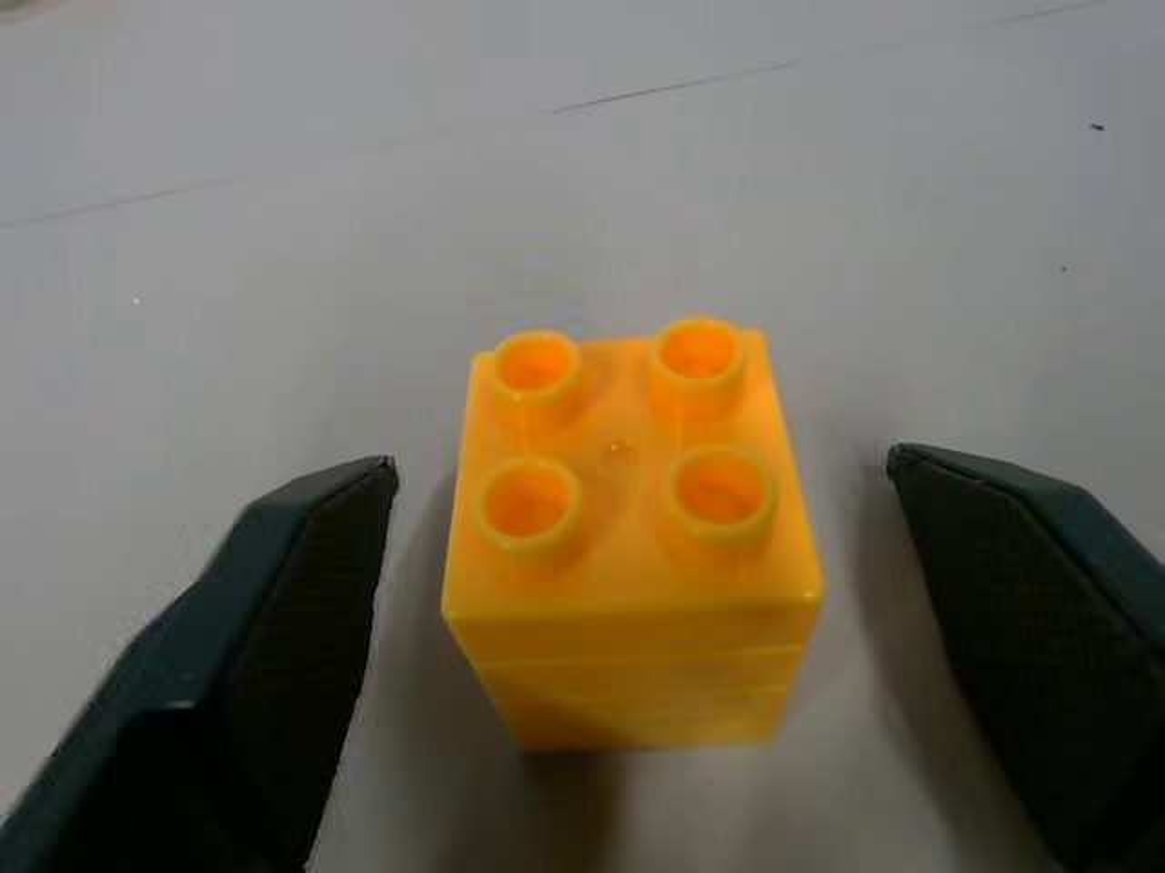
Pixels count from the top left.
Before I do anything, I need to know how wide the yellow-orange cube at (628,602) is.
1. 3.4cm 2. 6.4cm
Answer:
1
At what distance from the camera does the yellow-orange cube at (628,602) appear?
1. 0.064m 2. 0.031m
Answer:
1
